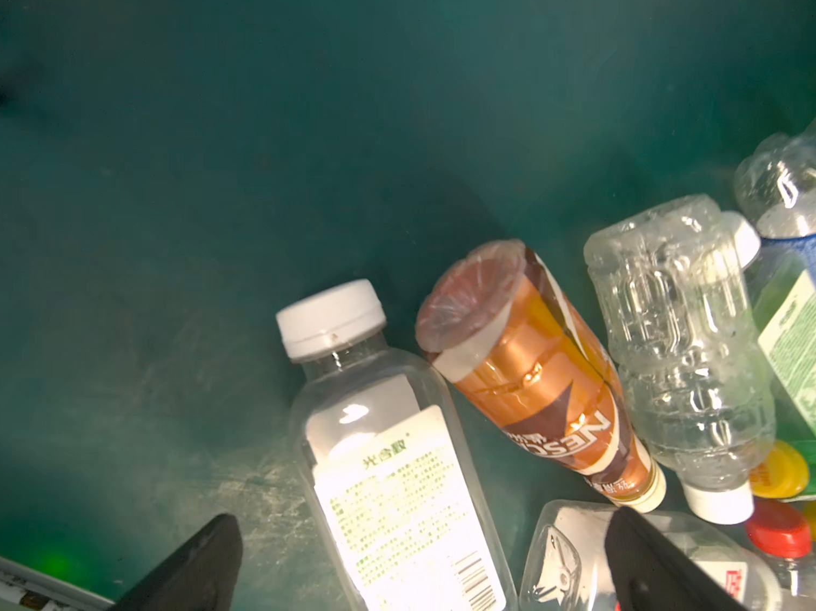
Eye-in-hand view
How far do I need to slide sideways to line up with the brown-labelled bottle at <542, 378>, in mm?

Right 47 millimetres.

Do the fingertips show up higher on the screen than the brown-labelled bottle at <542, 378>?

No.

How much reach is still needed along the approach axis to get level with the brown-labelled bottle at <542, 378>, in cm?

5 centimetres.

